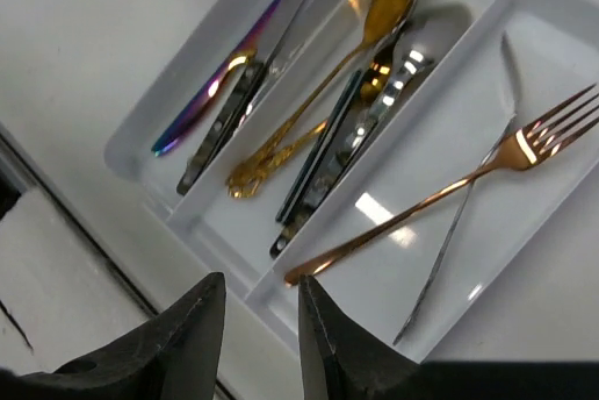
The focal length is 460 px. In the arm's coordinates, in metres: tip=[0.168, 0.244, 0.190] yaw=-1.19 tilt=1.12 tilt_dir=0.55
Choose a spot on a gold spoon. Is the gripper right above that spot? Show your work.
Gold spoon: at (390, 0)
Where the gripper would land: (351, 307)
Error right in the picture: about 0.040 m
Error up in the picture: about 0.193 m
Picture right, in the arm's axes = (cos(yaw), sin(yaw)) = (cos(-1.19), sin(-1.19)) = (0.372, -0.928)
Picture up, in the arm's axes = (-sin(yaw), cos(yaw)) = (0.928, 0.372)
Move = error right * picture right + error up * picture up = 0.040 * (0.372, -0.928) + 0.193 * (0.928, 0.372) = (0.194, 0.035) m
New position = tip + move = (0.168, 0.244) + (0.194, 0.035) = (0.362, 0.279) m
Length of the move = sqrt(0.194^2 + 0.035^2) = 0.197 m
Lined up (within 0.02 m)? 0.197 >= 0.02, so no
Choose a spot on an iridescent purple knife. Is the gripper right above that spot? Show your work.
Iridescent purple knife: at (216, 88)
Where the gripper would land: (351, 307)
Error right in the picture: about -0.094 m
Error up in the picture: about 0.166 m
Picture right, in the arm's axes = (cos(yaw), sin(yaw)) = (cos(-1.19), sin(-1.19)) = (0.372, -0.928)
Picture up, in the arm's axes = (-sin(yaw), cos(yaw)) = (0.928, 0.372)
Move = error right * picture right + error up * picture up = -0.094 * (0.372, -0.928) + 0.166 * (0.928, 0.372) = (0.119, 0.149) m
New position = tip + move = (0.168, 0.244) + (0.119, 0.149) = (0.287, 0.393) m
Length of the move = sqrt(0.119^2 + 0.149^2) = 0.191 m
Lined up (within 0.02 m)? 0.191 >= 0.02, so no
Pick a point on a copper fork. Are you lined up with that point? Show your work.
Copper fork: at (475, 178)
Where the gripper would land: (351, 307)
Error right in the picture: about 0.081 m
Error up in the picture: about 0.075 m
Picture right, in the arm's axes = (cos(yaw), sin(yaw)) = (cos(-1.19), sin(-1.19)) = (0.372, -0.928)
Picture up, in the arm's axes = (-sin(yaw), cos(yaw)) = (0.928, 0.372)
Move = error right * picture right + error up * picture up = 0.081 * (0.372, -0.928) + 0.075 * (0.928, 0.372) = (0.100, -0.047) m
New position = tip + move = (0.168, 0.244) + (0.100, -0.047) = (0.268, 0.197) m
Length of the move = sqrt(0.100^2 + (-0.047)^2) = 0.110 m
Lined up (within 0.02 m)? 0.110 >= 0.02, so no
